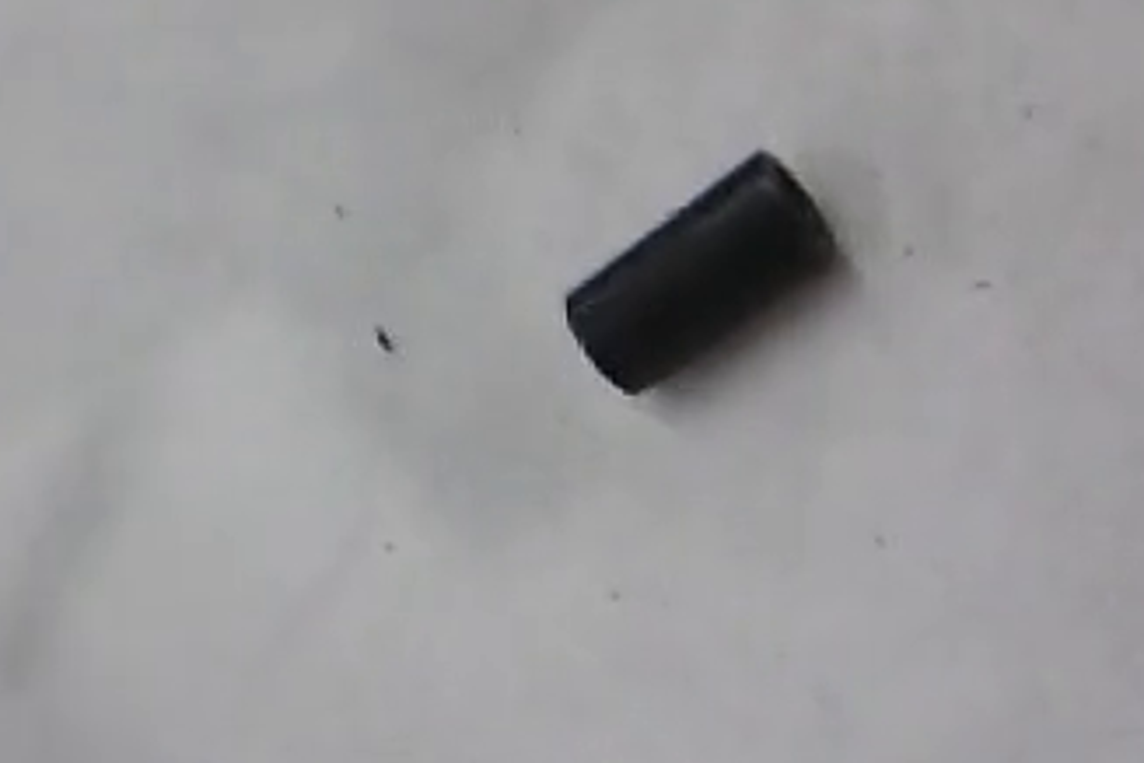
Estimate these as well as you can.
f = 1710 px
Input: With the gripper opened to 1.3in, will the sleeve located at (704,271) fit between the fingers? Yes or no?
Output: yes
